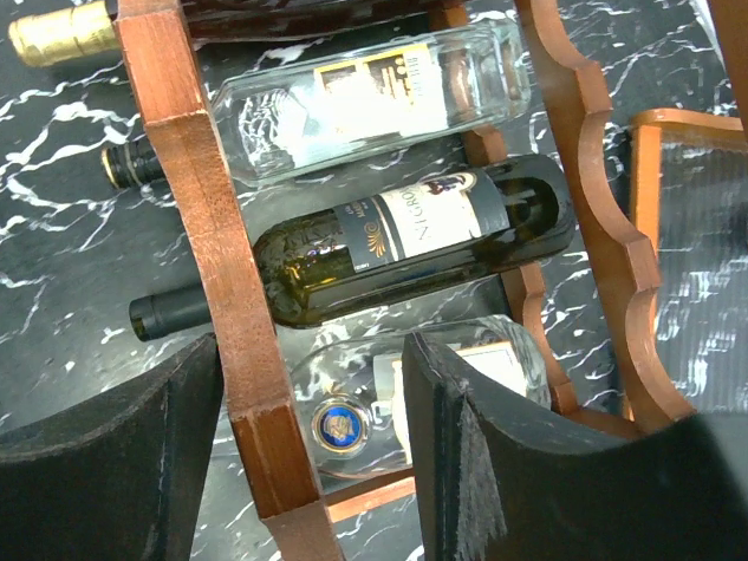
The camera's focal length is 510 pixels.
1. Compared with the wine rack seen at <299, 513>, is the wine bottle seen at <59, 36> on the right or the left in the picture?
Left.
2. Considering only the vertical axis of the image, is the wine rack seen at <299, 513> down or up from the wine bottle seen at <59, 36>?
Down.
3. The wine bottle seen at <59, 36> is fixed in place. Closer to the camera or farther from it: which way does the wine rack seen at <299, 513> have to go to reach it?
Farther.
